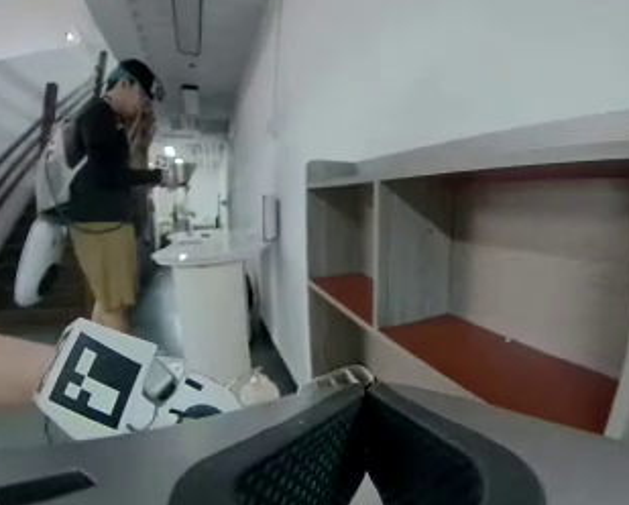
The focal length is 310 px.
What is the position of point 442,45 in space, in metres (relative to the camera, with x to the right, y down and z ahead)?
(0.206, -0.354, 0.425)

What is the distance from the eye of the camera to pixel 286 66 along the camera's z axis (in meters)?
1.436

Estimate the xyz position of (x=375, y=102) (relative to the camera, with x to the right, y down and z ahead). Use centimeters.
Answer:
(13.2, -34.6, 65.0)

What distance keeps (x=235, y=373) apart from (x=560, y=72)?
1.480m

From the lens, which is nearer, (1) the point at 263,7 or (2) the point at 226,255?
(2) the point at 226,255

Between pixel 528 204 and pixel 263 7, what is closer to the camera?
pixel 528 204

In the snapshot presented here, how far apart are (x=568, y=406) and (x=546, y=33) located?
417 millimetres

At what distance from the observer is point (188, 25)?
201.6 cm

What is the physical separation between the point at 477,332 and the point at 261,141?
1.940 m

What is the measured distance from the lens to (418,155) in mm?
506

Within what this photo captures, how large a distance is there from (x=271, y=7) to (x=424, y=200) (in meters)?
2.283

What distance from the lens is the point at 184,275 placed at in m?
1.250

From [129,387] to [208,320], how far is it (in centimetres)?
111.4

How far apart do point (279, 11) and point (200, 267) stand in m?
1.614

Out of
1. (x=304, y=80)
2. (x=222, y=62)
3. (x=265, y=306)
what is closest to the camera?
(x=304, y=80)

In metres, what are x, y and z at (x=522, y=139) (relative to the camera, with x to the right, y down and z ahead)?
(0.252, -0.140, 0.308)

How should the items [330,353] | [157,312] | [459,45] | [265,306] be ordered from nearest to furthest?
[459,45], [330,353], [265,306], [157,312]

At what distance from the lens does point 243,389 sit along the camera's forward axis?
1018 millimetres

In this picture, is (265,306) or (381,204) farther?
(265,306)

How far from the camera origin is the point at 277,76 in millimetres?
1589

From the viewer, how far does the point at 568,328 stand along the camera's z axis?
0.885ft

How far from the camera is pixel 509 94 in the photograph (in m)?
0.317

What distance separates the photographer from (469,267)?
41.7 centimetres
